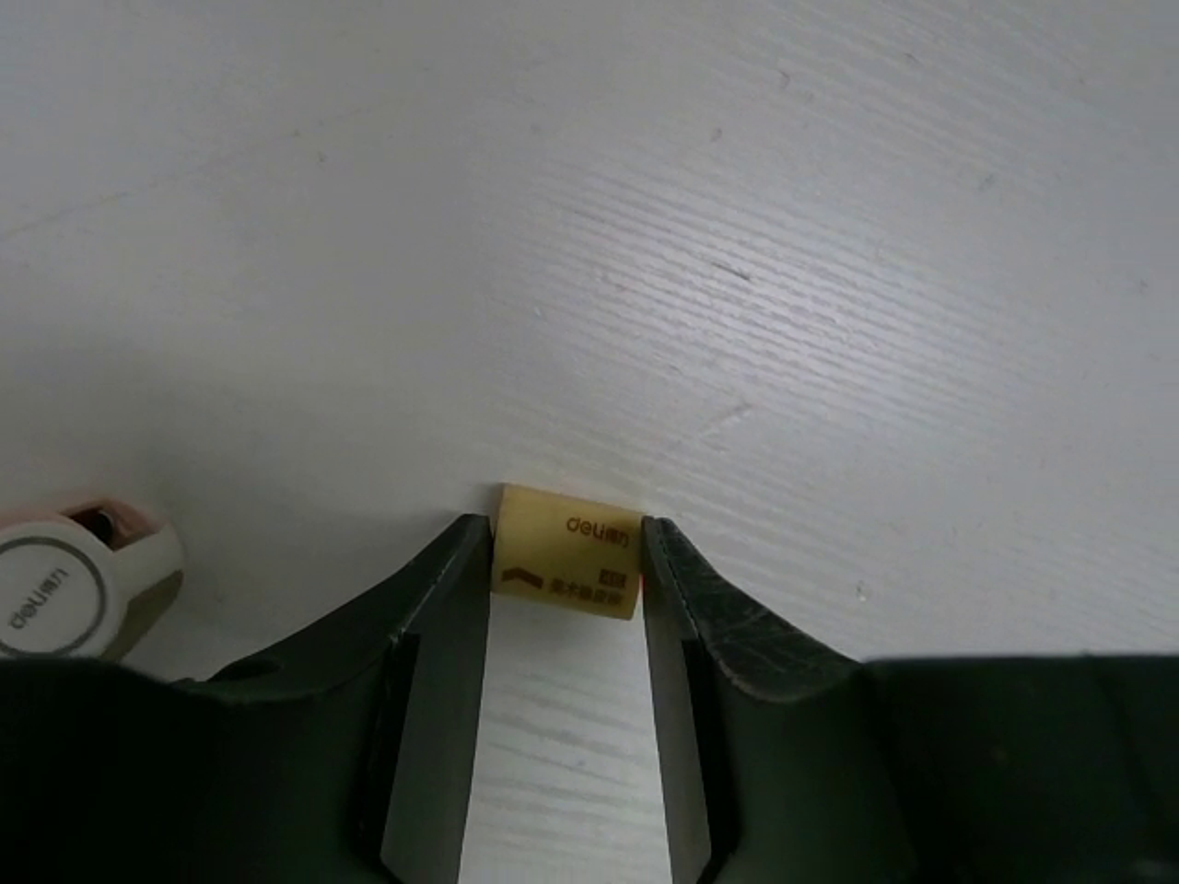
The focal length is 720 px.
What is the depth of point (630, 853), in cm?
17.1
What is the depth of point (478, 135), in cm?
14.9
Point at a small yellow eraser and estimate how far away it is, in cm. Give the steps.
Pixel: (566, 551)
Opposite edges: (557, 604), (580, 500)
Apparent span = √((580 - 557)² + (604 - 500)²) = 107 px
Physical span ≈ 2.2 cm
Distance = focal length × physical span / apparent span = 720 × 2.2 / 107 = 14.8 cm
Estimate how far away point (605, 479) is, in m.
0.160
